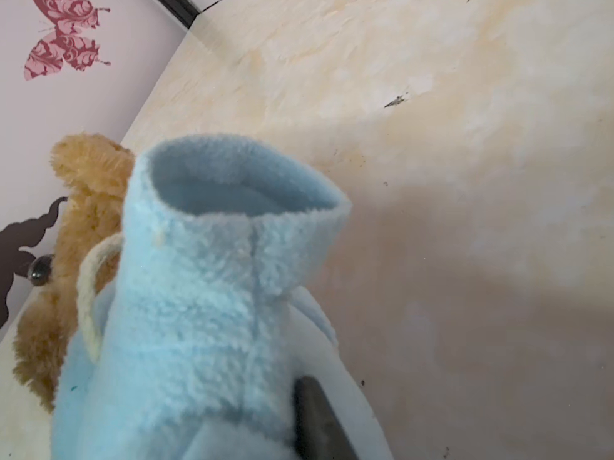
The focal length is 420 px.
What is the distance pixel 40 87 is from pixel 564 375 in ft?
2.431

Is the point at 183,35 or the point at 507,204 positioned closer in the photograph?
the point at 507,204

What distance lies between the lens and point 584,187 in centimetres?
18.2

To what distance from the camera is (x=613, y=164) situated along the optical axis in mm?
179

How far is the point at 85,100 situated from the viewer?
667mm

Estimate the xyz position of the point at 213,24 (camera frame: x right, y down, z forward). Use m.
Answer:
(-0.151, -0.312, 0.630)

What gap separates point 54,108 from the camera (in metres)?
0.634

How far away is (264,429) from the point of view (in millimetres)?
76

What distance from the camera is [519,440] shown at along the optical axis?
0.531 feet

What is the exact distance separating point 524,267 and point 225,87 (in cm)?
37.7

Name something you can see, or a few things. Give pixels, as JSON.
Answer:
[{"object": "empty sleeve", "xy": [237, 209]}]

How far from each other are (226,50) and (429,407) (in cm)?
47.9

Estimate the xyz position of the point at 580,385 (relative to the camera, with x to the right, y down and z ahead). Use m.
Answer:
(0.085, 0.045, 0.158)

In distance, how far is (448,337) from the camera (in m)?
0.190

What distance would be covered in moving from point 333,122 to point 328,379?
23.4 cm

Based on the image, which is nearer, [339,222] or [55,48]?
[339,222]

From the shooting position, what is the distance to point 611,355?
0.513ft

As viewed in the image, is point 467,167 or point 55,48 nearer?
point 467,167
